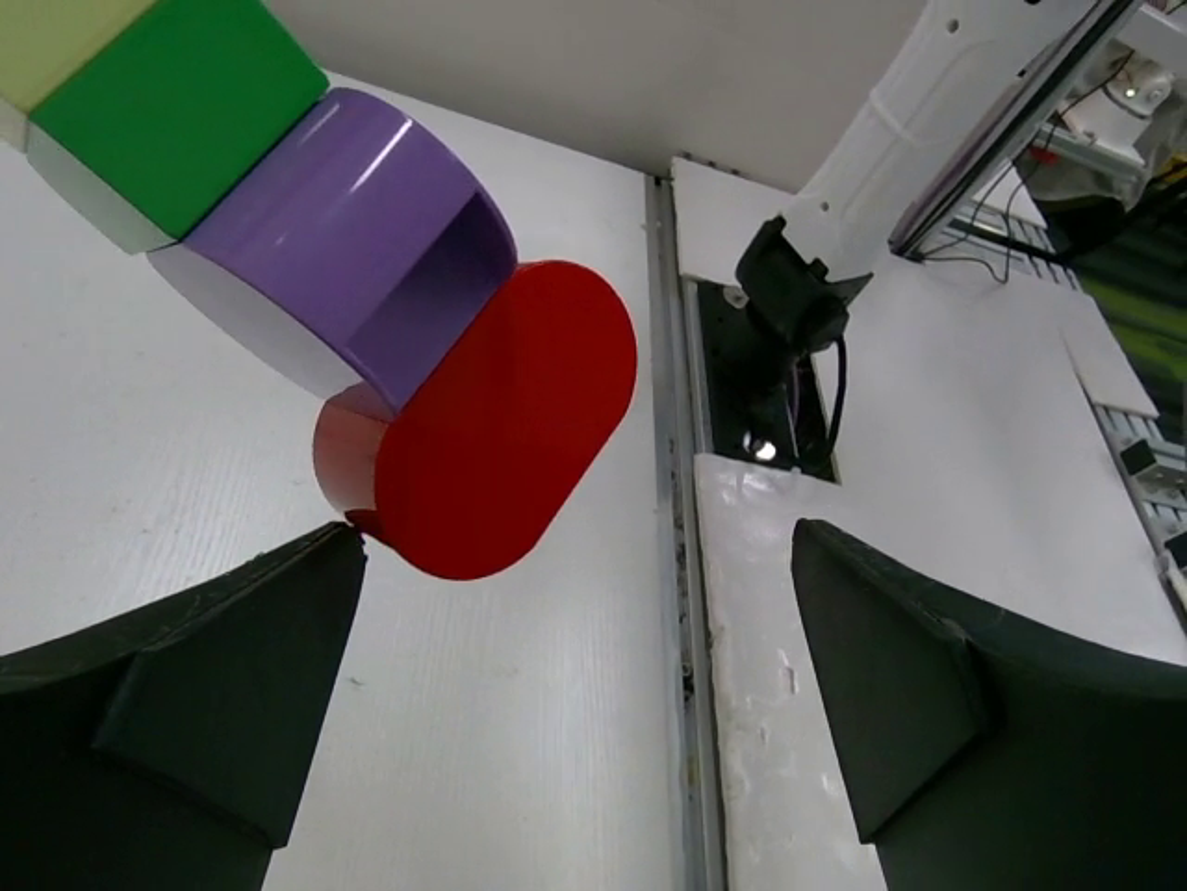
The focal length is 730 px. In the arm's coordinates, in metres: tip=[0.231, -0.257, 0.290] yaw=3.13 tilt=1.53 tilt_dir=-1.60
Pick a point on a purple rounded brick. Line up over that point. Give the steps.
Purple rounded brick: at (357, 251)
Where the gripper would land: (416, 805)
Gap right in the picture ≈ -0.046 m
Gap up in the picture ≈ 0.006 m
Picture right, in the arm's axes = (cos(yaw), sin(yaw)) = (cos(3.13), sin(3.13)) = (-1.000, 0.012)
Picture up, in the arm's axes = (-sin(yaw), cos(yaw)) = (-0.012, -1.000)
Move = gap right × picture right + gap up × picture up = -0.046 × (-1.000, 0.012) + 0.006 × (-0.012, -1.000) = (0.046, -0.007) m
Target = tip + move = (0.231, -0.257) + (0.046, -0.007) = (0.277, -0.264) m
Distance to move = √(0.046² + (-0.007)²) = 0.047 m
Already lined up (within 0.02 m)? 0.047 ≥ 0.02, so no
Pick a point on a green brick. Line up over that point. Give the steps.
Green brick: at (199, 88)
Where the gripper would land: (416, 805)
Gap right in the picture ≈ -0.068 m
Gap up in the picture ≈ 0.018 m
Picture right, in the arm's axes = (cos(yaw), sin(yaw)) = (cos(3.13), sin(3.13)) = (-1.000, 0.012)
Picture up, in the arm's axes = (-sin(yaw), cos(yaw)) = (-0.012, -1.000)
Move = gap right × picture right + gap up × picture up = -0.068 × (-1.000, 0.012) + 0.018 × (-0.012, -1.000) = (0.068, -0.019) m
Target = tip + move = (0.231, -0.257) + (0.068, -0.019) = (0.299, -0.276) m
Distance to move = √(0.068² + (-0.019)²) = 0.071 m
Already lined up (within 0.02 m)? 0.071 ≥ 0.02, so no
